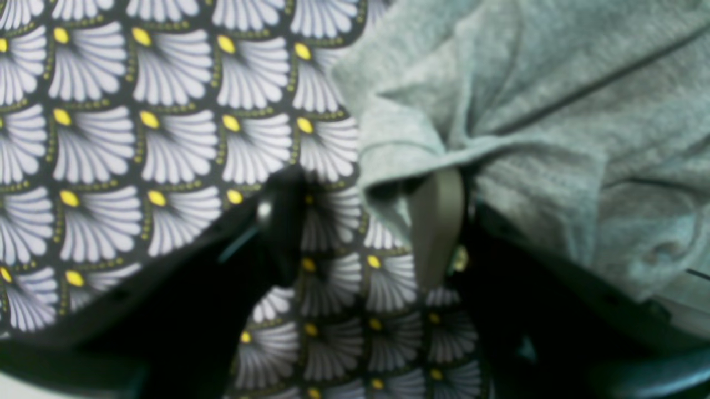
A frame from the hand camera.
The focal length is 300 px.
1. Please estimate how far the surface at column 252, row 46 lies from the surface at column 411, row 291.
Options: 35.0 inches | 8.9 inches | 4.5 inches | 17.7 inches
4.5 inches
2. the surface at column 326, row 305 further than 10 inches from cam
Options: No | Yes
No
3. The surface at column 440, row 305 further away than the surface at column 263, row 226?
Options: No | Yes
Yes
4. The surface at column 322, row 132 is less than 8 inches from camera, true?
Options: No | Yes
Yes
